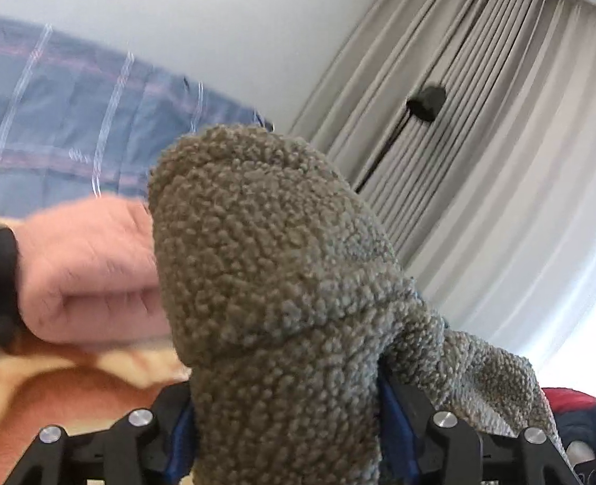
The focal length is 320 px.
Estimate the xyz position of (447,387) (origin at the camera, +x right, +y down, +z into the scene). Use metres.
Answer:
(0.056, 0.053, 0.104)

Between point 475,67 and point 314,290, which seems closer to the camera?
point 314,290

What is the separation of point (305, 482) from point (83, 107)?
3.485 ft

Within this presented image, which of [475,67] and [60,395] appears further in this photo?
[475,67]

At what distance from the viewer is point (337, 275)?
88 millimetres

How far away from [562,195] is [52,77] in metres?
1.782

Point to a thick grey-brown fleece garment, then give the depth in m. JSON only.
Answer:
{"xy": [281, 317], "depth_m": 0.079}

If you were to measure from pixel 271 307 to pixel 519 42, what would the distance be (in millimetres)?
1709

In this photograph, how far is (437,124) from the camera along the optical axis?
1.284 metres

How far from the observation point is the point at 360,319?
0.294ft

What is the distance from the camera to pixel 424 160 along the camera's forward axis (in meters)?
1.319

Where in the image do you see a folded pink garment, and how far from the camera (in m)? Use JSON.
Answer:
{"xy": [92, 275], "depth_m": 0.274}

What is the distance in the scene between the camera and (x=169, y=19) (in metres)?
0.931

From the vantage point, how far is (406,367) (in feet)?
0.322

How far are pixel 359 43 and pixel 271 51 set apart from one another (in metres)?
0.563

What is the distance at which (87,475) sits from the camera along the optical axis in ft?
0.173

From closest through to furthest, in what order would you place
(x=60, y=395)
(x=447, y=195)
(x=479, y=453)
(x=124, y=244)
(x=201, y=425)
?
(x=479, y=453) < (x=201, y=425) < (x=60, y=395) < (x=124, y=244) < (x=447, y=195)

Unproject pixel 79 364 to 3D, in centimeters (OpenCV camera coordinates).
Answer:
(-21.0, 11.1, 24.5)

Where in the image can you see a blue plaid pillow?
[2, 112]

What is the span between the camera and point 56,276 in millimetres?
242
